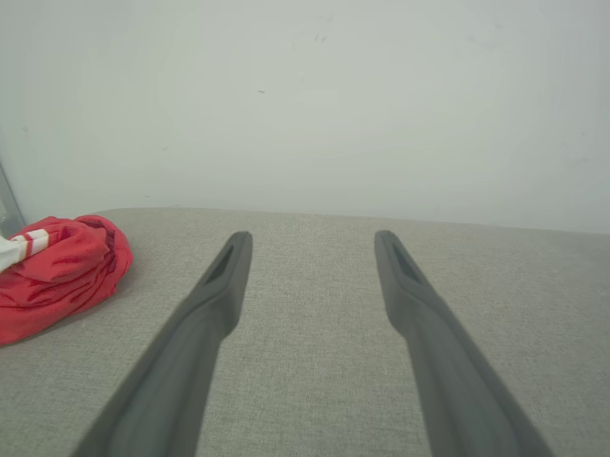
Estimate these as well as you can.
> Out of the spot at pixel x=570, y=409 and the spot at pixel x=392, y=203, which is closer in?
the spot at pixel x=570, y=409
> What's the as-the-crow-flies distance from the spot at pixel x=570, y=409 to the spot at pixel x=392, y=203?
roughly 49.4 centimetres
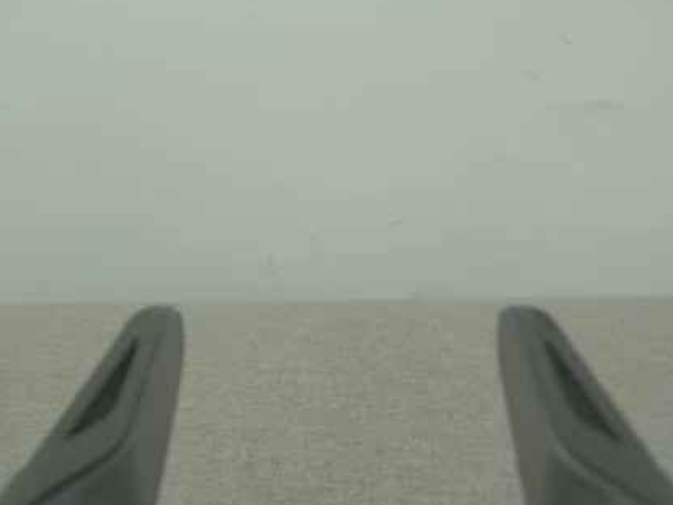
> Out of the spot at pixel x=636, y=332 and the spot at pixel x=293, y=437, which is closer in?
the spot at pixel x=293, y=437
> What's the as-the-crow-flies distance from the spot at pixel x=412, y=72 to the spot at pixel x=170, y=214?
roughly 23.9 centimetres
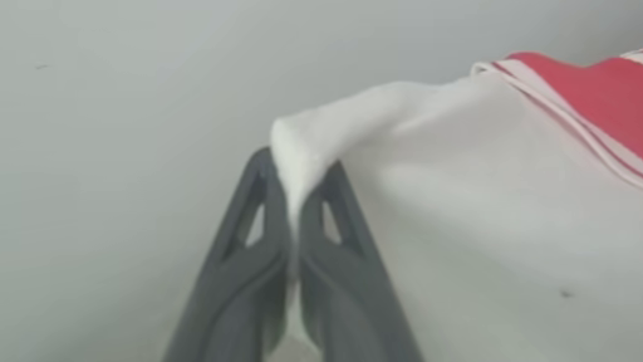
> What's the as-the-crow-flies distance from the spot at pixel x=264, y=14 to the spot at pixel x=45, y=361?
roughly 30.8 centimetres
